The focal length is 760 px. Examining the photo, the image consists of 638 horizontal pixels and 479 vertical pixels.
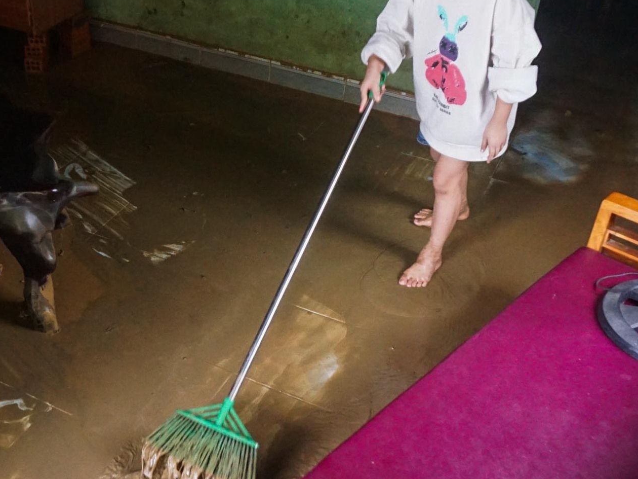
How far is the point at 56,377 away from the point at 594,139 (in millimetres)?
2734

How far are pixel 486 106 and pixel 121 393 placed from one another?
1.41 meters

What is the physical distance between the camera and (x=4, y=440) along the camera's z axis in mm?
2051

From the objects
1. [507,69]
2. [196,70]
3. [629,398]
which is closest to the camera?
[629,398]

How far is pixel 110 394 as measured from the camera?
220 centimetres

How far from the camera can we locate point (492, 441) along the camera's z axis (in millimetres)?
1741

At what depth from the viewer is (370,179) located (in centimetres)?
330

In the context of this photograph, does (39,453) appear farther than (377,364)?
No

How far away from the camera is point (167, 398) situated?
220 cm

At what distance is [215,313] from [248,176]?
2.91 ft

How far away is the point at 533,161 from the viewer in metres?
3.51

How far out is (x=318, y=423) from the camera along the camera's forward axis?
2184 millimetres

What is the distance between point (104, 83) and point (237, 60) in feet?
2.31

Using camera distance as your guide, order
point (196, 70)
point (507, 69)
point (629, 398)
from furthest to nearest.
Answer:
point (196, 70) > point (507, 69) > point (629, 398)

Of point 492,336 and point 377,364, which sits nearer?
point 492,336

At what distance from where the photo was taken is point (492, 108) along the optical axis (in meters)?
2.37

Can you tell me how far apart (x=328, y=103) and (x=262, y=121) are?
40cm

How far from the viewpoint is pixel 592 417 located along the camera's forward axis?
1.80m

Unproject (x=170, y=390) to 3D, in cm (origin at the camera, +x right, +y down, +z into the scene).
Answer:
(-44, 44, 223)

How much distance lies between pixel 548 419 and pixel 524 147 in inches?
81.2

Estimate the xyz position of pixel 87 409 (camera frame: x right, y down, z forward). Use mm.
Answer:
(-661, 485, 2157)

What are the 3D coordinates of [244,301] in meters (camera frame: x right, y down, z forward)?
(-0.25, 0.21, 2.57)
